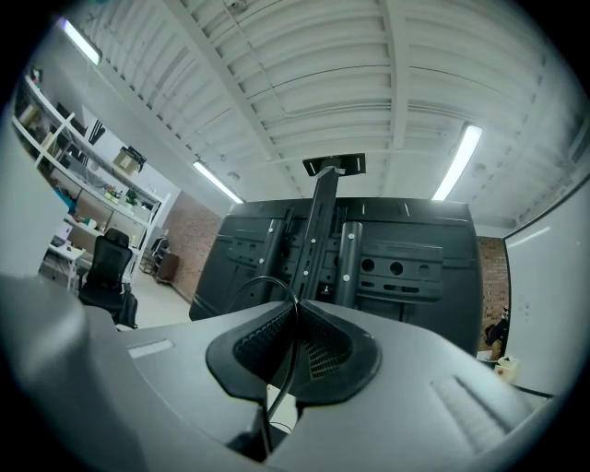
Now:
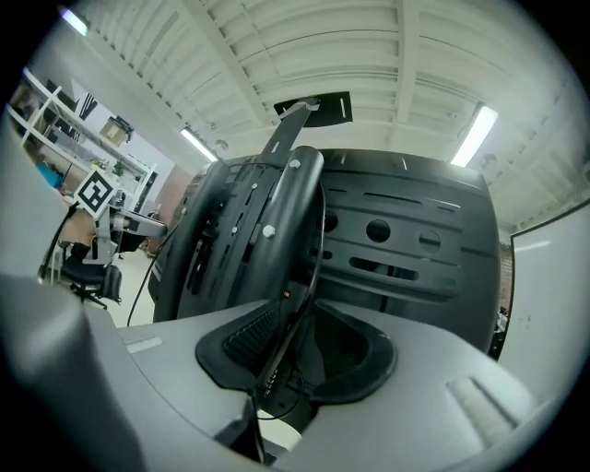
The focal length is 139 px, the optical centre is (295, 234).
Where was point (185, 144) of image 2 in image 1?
[197, 175]
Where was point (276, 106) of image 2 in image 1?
[304, 161]
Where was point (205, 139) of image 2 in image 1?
[216, 171]
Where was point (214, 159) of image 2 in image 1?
[227, 191]
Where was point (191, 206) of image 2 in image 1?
[266, 257]
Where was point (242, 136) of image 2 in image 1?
[253, 169]
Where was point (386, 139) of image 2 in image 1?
[384, 162]
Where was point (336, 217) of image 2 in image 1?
[372, 262]
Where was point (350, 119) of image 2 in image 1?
[363, 171]
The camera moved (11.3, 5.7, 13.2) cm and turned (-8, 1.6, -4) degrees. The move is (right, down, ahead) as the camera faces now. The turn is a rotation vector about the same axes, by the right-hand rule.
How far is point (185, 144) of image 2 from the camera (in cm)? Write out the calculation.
In image 1: (197, 175)
Lens distortion: too large to triangulate
Depth by eye ~ 204.2 cm
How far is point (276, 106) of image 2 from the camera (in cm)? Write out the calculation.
In image 1: (304, 161)
Lens distortion: too large to triangulate
Depth by eye ~ 37.7 cm
